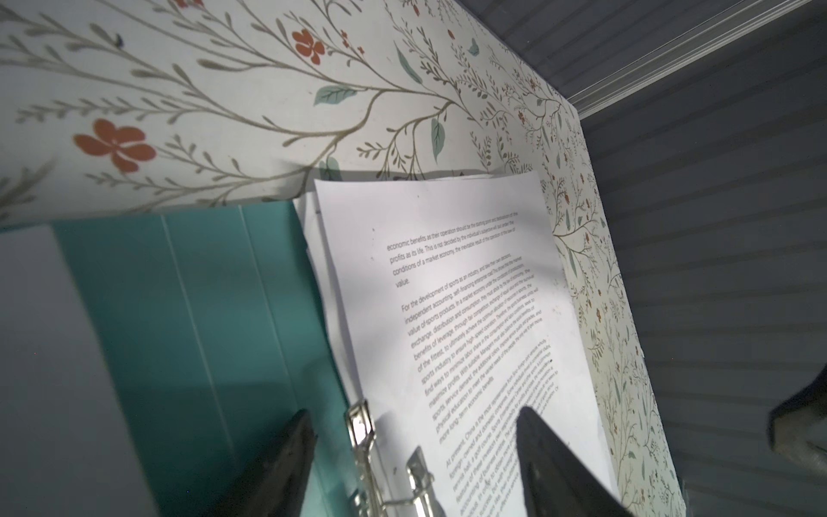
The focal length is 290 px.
To grab the metal clip located at [362, 430], do I steer left or right?
Left.

From the camera's perspective on the wrist, up or down to point at the metal clip located at [362, 430]?
Down.

How far ahead along the tool axis is the metal clip located at [362, 430] from the TCP (cm)? A rough figure will do.
1 cm.

